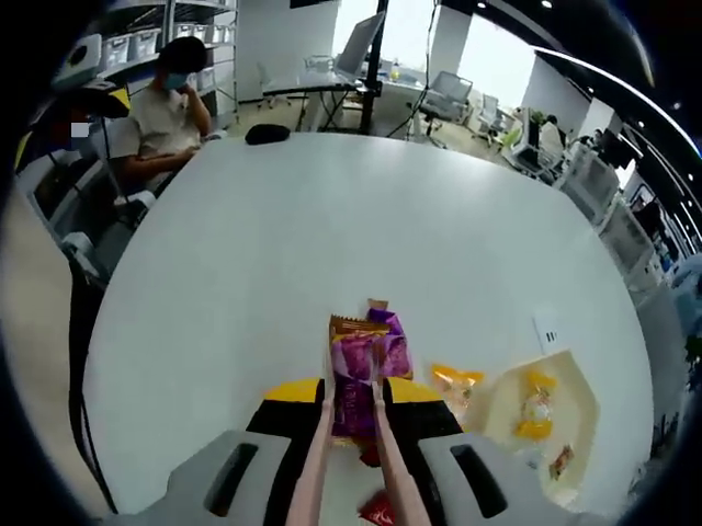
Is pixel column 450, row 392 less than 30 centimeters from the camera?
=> yes
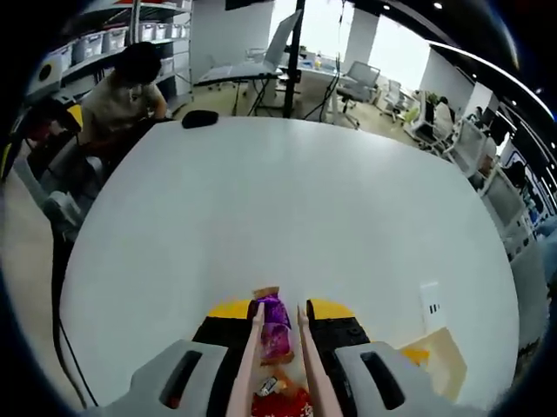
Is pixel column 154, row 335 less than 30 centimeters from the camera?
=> yes
